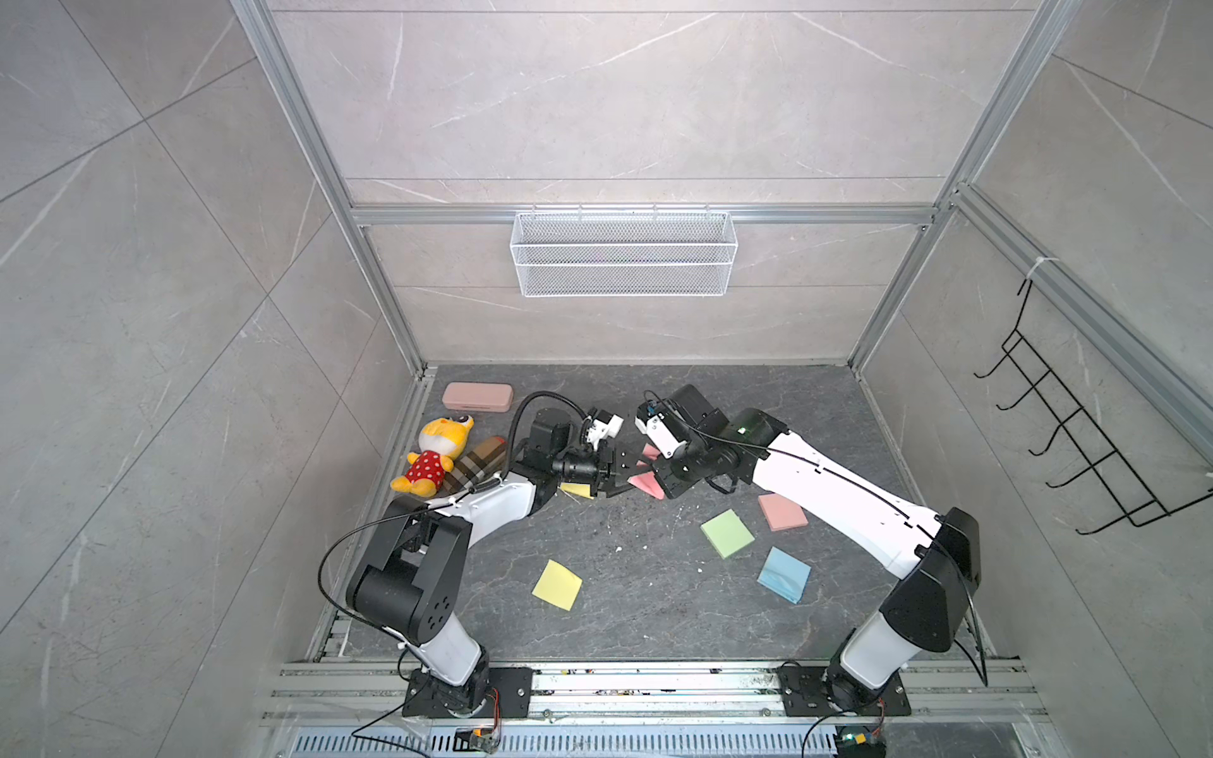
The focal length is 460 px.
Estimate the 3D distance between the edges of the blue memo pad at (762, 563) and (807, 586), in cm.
8.5
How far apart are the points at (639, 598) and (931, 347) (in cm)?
82.5
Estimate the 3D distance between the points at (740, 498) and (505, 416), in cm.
57.8
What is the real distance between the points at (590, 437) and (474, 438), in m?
0.39
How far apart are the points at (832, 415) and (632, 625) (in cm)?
69.3
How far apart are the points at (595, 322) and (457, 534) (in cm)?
78.3
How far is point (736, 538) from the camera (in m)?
0.92
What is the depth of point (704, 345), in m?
1.24
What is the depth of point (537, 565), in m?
0.89
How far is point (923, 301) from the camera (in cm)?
101.4
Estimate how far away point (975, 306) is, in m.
0.88
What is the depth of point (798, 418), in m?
1.13
